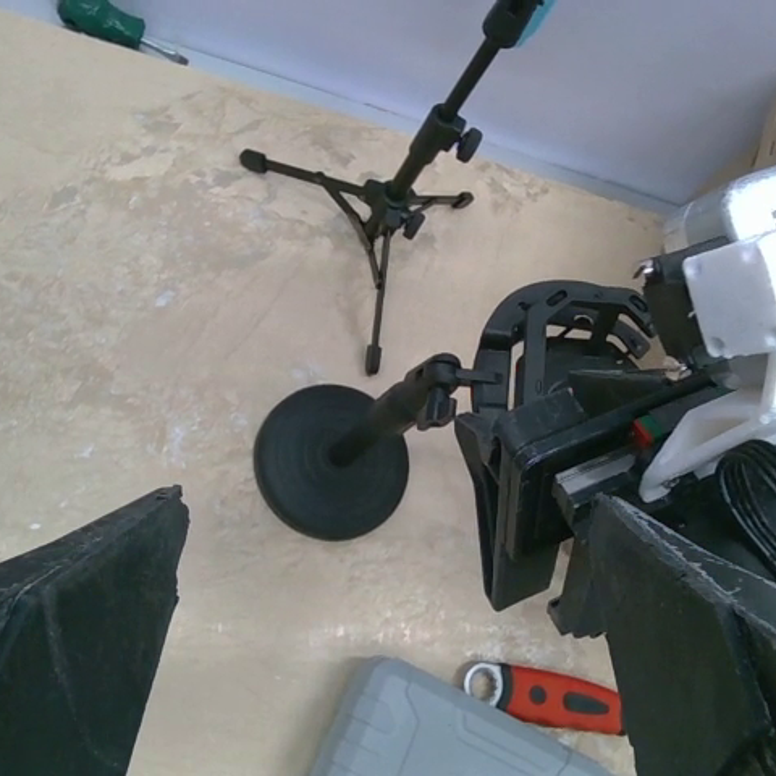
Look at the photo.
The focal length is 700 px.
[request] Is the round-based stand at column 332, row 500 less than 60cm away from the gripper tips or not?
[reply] yes
